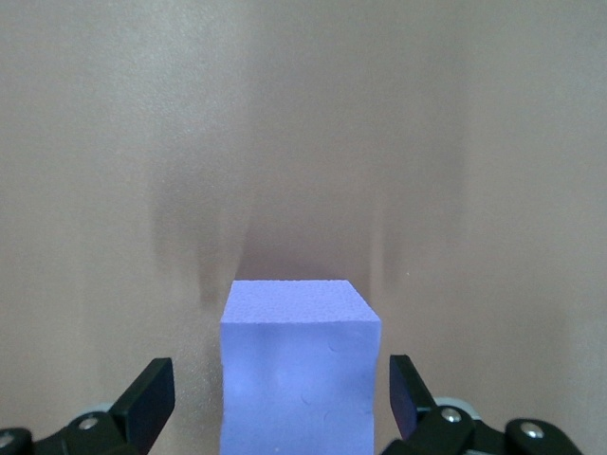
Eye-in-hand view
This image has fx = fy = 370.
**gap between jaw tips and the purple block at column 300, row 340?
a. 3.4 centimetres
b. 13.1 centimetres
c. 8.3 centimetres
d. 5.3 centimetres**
a

